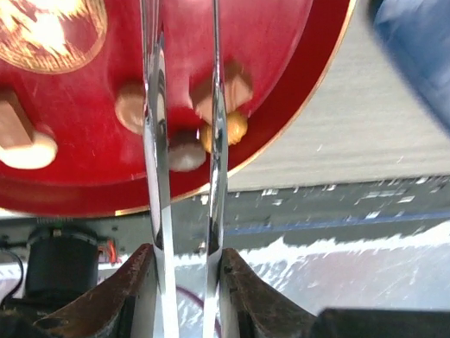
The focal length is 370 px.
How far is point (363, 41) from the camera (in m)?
0.215
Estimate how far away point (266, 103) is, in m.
0.239
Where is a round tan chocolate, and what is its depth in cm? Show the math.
Position in the image: (129, 99)
Opposite edges: (128, 129), (130, 83)
Apparent size = √((130 - 128)² + (129 - 83)²) = 46 px
Actual size ≈ 2.7 cm
Depth = focal length · actual size / apparent size = 370 · 2.7 / 46 = 21.7 cm
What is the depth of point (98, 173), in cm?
29.0
